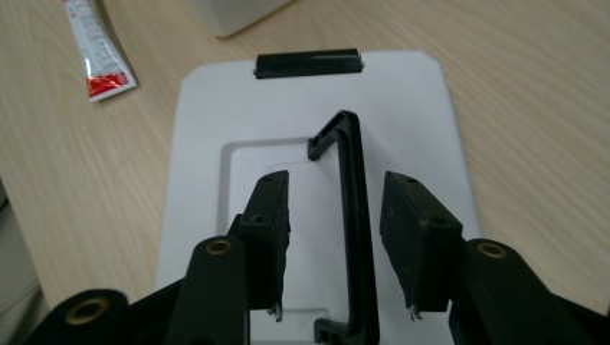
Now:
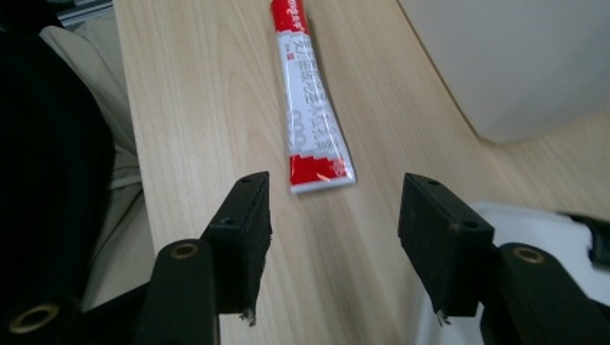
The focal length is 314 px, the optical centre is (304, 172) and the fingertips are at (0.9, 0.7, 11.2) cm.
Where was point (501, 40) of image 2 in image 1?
out of view
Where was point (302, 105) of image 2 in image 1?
[87, 44]
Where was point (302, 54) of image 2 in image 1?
[81, 12]
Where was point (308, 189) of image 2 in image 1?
[102, 97]
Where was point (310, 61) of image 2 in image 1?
[88, 15]
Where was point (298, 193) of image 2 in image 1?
[97, 101]
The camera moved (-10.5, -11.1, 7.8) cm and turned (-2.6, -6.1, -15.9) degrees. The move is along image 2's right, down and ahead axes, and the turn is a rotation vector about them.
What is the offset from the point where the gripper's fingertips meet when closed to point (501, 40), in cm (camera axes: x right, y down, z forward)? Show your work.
In image 1: out of view, so can't triangulate
Estimated depth ≈ 12.7 cm
Right of the camera = (x - centre x) × depth / focal length = (501 - 304) × 12.7 / 314 = 8.0 cm
Down from the camera = (y - centre y) × depth / focal length = (40 - 172) × 12.7 / 314 = -5.3 cm
From the fingertips = (right, down, depth) - fingertips = (8.0, -5.3, 12.7) - (0.9, 0.7, 11.2) = (7.1, -6.0, 1.5) cm
Between the fingers? no
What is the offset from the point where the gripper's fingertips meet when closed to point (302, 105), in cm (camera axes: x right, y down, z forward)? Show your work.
In image 1: (87, 44)
Lens distortion: small
Corrected for the turn = (87, 44) rotated by (2.6, 6.1, 15.9) degrees = (171, -13)
Disparity in x = 171 - 302 = -131 px
Pixels from centre = 171 - 304 = -133 px
Depth = (focal length × move right - pixels from centre × move ahead) / disparity = (314 × (-10.5) - (-133) × 7.8) / (-131) = (-3297 - (-1037.4)) / (-131) = -2259.6 / (-131) = 17.2 cm
Right of the camera = (x - centre x) × depth / focal length = (302 - 304) × 17.2 / 314 = -0.1 cm
Down from the camera = (y - centre y) × depth / focal length = (105 - 172) × 17.2 / 314 = -3.7 cm
From the fingertips = (right, down, depth) - fingertips = (-0.1, -3.7, 17.2) - (0.9, 0.7, 11.2) = (-1.0, -4.4, 6.0) cm
Between the fingers? no
